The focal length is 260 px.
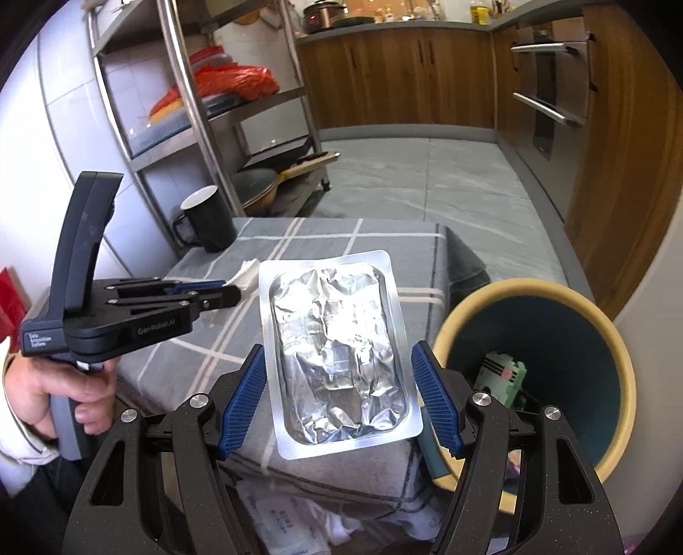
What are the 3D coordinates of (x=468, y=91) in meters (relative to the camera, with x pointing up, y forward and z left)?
(1.117, 1.105, -0.740)

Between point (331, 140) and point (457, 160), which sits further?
point (331, 140)

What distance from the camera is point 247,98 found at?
512 mm

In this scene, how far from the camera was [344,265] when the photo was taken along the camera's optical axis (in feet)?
0.423

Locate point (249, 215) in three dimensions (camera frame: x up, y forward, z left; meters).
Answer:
(0.176, 0.657, 0.246)

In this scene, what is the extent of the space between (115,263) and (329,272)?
766mm

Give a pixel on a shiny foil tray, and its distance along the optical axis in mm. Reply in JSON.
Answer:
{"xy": [340, 350], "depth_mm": 111}

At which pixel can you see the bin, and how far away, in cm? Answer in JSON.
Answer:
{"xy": [555, 325], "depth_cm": 24.9}

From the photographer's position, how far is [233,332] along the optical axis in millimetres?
333

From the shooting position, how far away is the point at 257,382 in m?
0.099

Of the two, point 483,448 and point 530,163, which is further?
point 530,163

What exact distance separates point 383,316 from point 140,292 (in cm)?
18.7

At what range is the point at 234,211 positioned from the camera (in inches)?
21.95

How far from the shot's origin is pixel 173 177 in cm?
72.4

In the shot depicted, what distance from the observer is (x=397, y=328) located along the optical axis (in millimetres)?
120

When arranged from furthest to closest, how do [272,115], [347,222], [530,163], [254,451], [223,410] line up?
[272,115]
[530,163]
[347,222]
[254,451]
[223,410]

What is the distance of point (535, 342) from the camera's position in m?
0.281

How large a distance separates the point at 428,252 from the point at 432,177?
2.678 feet

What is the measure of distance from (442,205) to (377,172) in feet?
1.336
